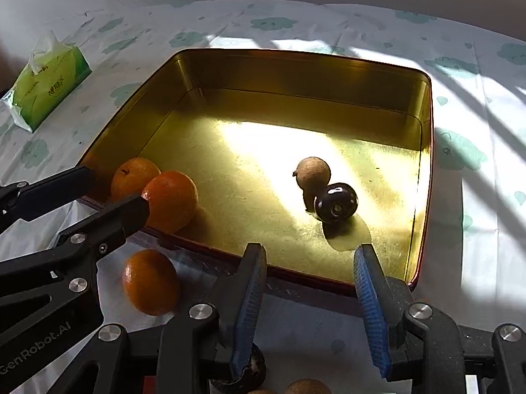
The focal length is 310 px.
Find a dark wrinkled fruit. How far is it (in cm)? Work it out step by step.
Position in the image: (337, 203)
Opposite edges: (315, 213), (355, 193)
Size in pixels = √((355 - 315)² + (213 - 193)²) = 45 px
Real size ≈ 2.8 cm
Depth = focal length × real size / size in pixels = 310 × 2.8 / 45 = 19.3 cm
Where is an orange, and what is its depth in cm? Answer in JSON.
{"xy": [152, 289], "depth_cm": 15.0}
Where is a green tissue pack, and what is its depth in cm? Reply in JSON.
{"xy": [57, 66], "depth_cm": 31.3}
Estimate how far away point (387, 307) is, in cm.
7.9
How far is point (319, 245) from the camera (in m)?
0.193
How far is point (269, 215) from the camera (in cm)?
20.8
